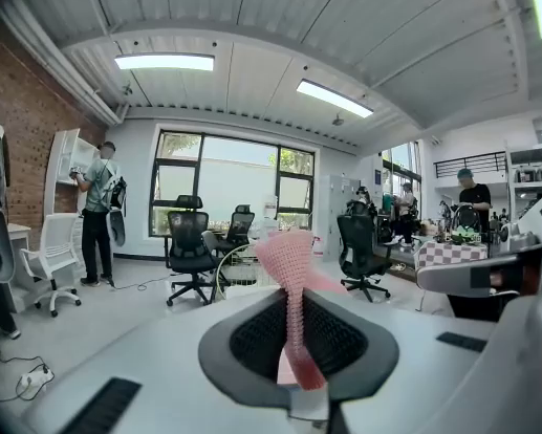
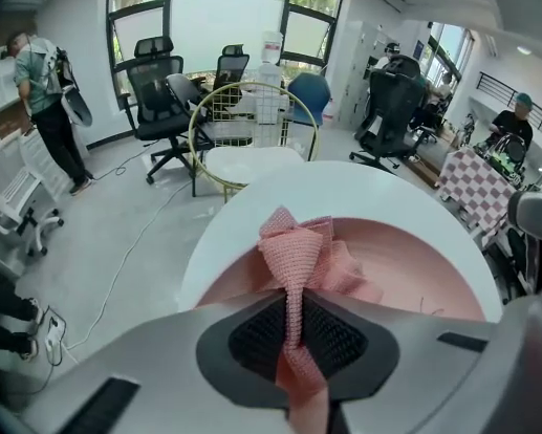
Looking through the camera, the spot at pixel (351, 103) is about 2.0 m away.
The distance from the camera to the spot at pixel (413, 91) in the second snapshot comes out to 0.6 m.
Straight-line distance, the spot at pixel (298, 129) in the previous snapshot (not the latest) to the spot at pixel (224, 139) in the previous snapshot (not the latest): 1.6 m.
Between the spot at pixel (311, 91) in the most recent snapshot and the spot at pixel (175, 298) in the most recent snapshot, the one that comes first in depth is the spot at pixel (175, 298) in the most recent snapshot.
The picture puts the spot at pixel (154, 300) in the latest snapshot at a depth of 0.7 m.
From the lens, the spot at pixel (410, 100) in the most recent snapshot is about 0.7 m away.
